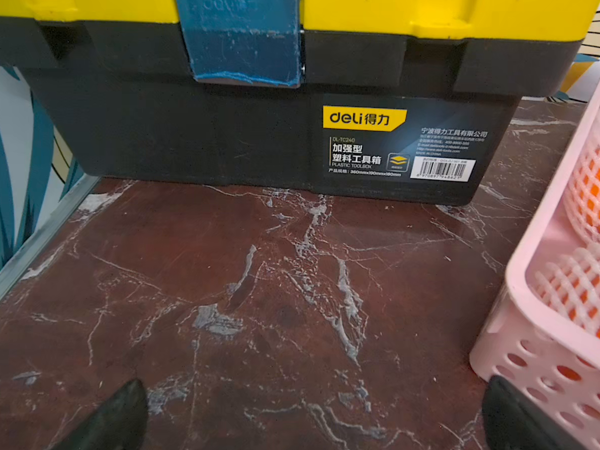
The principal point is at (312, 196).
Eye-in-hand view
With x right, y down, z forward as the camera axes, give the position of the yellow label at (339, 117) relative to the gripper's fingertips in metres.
(0.017, -0.101, 0.128)
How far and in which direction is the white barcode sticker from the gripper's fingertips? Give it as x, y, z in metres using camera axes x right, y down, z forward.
(0.096, -0.070, 0.147)
